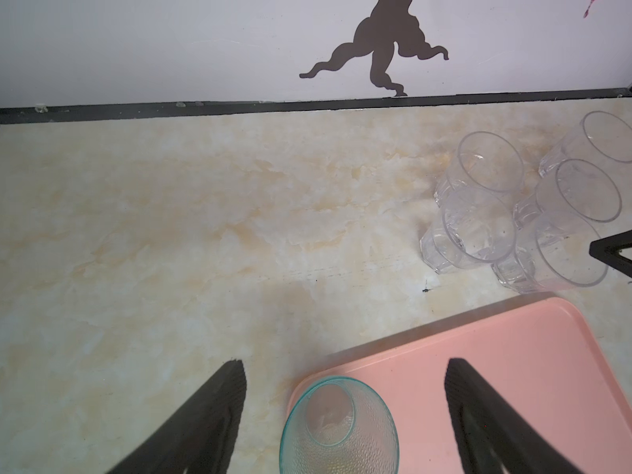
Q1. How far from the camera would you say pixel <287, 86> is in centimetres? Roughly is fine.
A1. 43

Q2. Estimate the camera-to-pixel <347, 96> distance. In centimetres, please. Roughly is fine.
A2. 46

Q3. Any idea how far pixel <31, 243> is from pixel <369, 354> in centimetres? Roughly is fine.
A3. 41

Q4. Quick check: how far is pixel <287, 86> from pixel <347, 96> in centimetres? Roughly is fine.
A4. 10

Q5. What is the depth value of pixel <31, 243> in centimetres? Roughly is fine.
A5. 34

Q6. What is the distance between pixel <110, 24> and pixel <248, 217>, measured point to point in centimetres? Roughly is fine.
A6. 27

